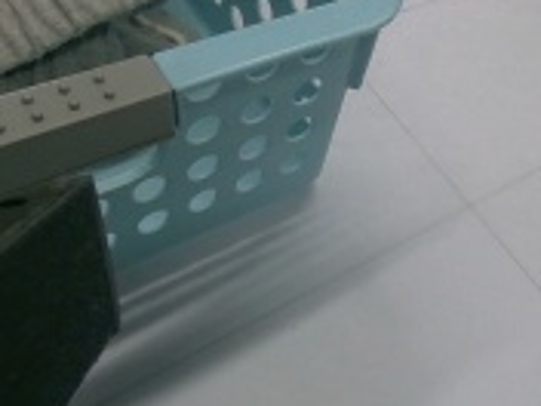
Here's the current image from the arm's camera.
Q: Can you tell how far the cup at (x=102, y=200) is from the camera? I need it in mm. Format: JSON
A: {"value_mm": null}
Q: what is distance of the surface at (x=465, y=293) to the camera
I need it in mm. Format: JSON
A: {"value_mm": 204}
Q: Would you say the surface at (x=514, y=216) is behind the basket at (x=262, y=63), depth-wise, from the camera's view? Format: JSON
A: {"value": true}
